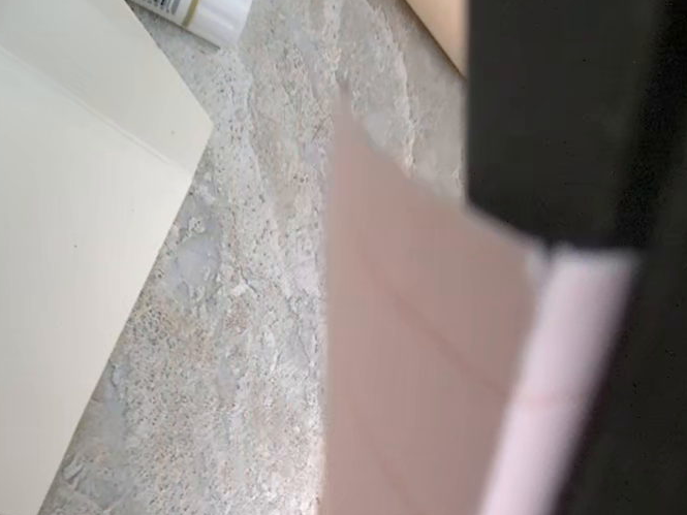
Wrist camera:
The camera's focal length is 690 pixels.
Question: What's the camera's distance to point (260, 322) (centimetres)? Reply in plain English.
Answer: Roughly 23 centimetres from the viewpoint.

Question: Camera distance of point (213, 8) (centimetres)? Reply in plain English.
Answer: It's roughly 26 centimetres from the lens.

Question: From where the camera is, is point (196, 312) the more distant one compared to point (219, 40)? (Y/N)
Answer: N

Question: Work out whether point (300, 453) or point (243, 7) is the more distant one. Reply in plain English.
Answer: Probably point (243, 7).

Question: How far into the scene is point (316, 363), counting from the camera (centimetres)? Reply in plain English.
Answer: Approximately 24 centimetres.

